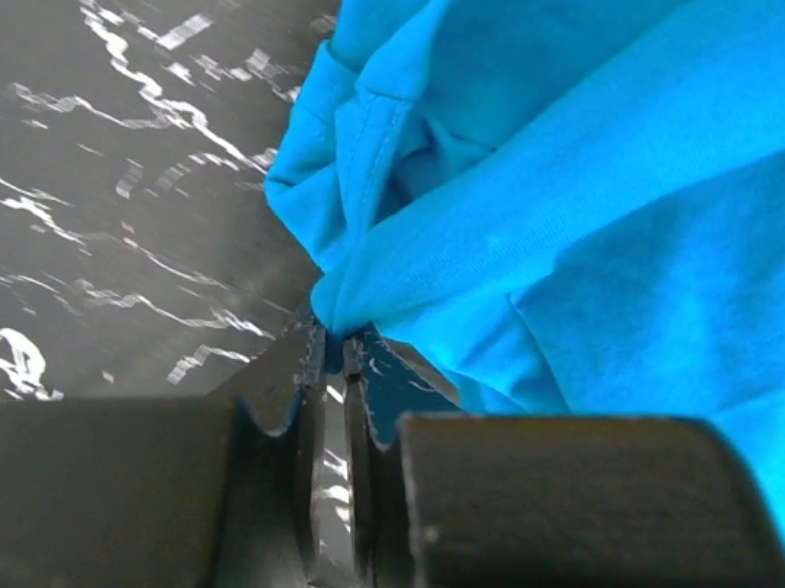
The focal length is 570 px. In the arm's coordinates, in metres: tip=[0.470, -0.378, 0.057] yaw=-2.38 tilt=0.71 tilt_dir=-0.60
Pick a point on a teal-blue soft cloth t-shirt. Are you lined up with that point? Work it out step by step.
Teal-blue soft cloth t-shirt: at (542, 168)
Where the gripper would land if it went straight down: (337, 317)
Offset right in the picture: about 0.048 m
Offset up in the picture: about 0.040 m
Picture right, in the arm's axes = (cos(yaw), sin(yaw)) = (cos(-2.38), sin(-2.38)) = (-0.724, -0.690)
Picture up, in the arm's axes = (-sin(yaw), cos(yaw)) = (0.690, -0.724)
Move = offset right * picture right + offset up * picture up = 0.048 * (-0.724, -0.690) + 0.040 * (0.690, -0.724) = (-0.007, -0.062) m
Goal = tip + move = (0.470, -0.378) + (-0.007, -0.062) = (0.463, -0.440) m
Distance to move = sqrt((-0.007)^2 + (-0.062)^2) = 0.062 m
Lined up (within 0.02 m)? 0.062 >= 0.02, so no
